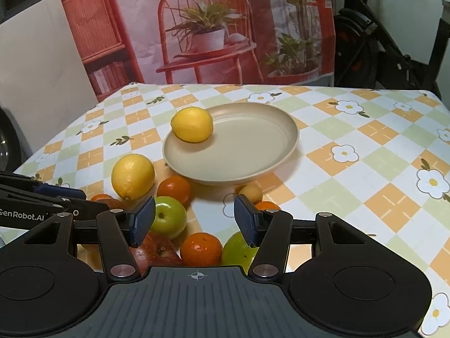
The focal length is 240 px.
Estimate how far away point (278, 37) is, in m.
1.028
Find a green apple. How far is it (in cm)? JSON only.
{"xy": [168, 224], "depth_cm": 22.6}
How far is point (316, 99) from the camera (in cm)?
42.7
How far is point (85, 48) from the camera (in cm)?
83.6
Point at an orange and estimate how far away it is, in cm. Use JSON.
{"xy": [176, 187], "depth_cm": 27.4}
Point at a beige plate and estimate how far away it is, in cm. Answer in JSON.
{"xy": [251, 139], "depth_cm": 35.9}
